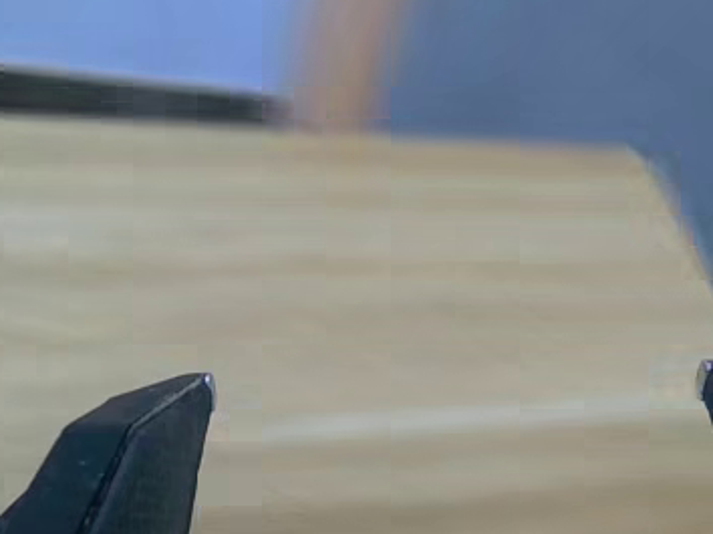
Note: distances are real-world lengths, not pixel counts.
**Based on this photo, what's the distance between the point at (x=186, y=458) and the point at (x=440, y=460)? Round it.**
~3 in

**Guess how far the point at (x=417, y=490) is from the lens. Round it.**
~6 in

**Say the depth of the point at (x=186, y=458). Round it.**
~4 in

